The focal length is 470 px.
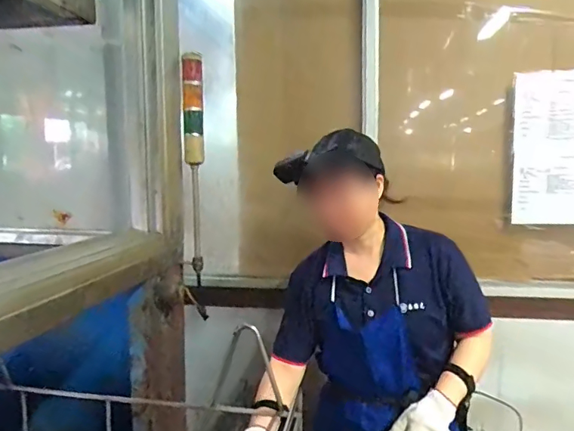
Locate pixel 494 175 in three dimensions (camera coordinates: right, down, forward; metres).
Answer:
(0.589, -0.113, 1.327)

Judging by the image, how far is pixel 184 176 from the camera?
1.17m

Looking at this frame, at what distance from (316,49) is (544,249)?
3.009ft

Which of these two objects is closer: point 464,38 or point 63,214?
point 63,214

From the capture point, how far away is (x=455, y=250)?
1.03 meters

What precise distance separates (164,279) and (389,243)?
0.54 m

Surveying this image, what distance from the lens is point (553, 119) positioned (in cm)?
127.9

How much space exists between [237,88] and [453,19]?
0.66m

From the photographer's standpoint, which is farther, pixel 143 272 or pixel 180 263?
pixel 180 263

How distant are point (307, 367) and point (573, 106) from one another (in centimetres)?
98.9

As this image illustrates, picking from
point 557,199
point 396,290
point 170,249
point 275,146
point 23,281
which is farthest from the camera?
point 275,146

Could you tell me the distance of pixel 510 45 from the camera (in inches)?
53.61

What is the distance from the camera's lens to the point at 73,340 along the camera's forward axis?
1129 millimetres

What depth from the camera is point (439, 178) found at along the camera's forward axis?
4.370 feet

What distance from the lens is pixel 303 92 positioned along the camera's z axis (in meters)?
1.52

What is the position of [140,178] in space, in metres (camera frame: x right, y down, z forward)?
(-0.346, -0.089, 1.107)

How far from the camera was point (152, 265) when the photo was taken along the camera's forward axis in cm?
109.1

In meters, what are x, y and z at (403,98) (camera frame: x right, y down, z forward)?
(0.341, -0.341, 1.367)

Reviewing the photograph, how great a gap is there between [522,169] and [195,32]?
1.00 meters

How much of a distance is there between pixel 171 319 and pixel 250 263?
473 mm

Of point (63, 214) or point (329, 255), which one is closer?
point (329, 255)

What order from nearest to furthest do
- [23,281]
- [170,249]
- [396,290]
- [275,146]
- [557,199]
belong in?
[23,281] → [396,290] → [170,249] → [557,199] → [275,146]

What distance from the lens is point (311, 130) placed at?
1.56m
